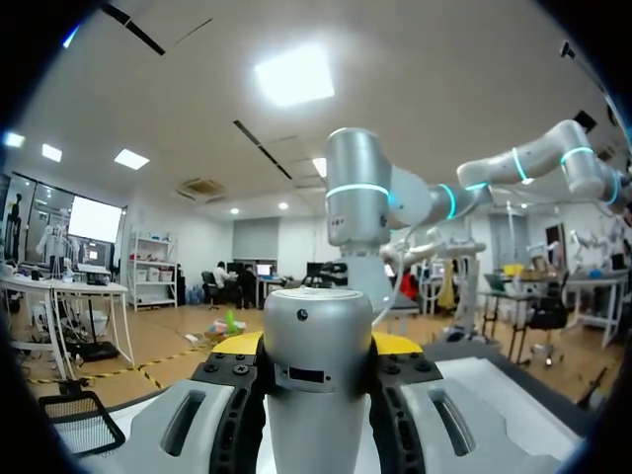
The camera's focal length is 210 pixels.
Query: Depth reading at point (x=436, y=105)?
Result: 1.61 m
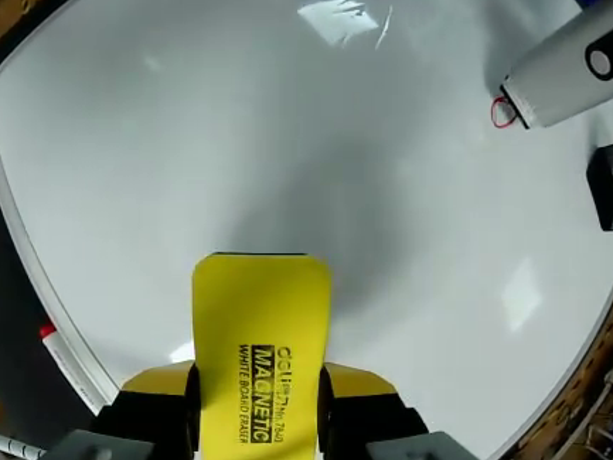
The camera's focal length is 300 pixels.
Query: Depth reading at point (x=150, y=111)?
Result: 0.16 m
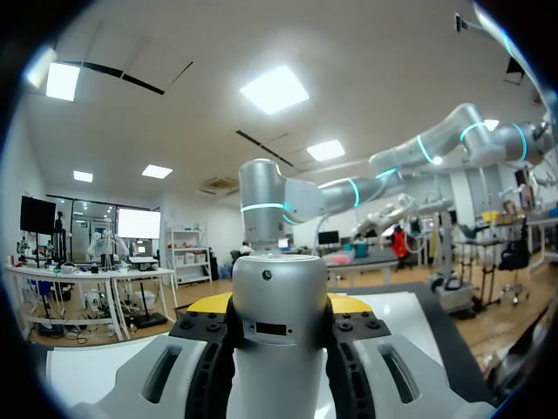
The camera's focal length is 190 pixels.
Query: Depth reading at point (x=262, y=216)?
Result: 0.39 m
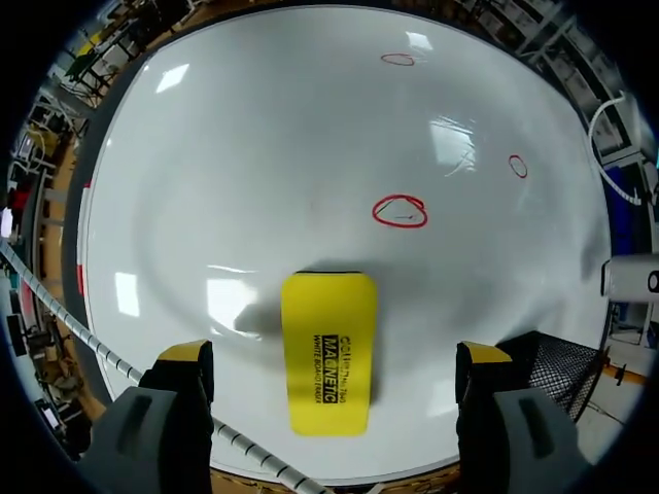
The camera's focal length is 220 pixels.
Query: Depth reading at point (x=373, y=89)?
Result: 0.14 m
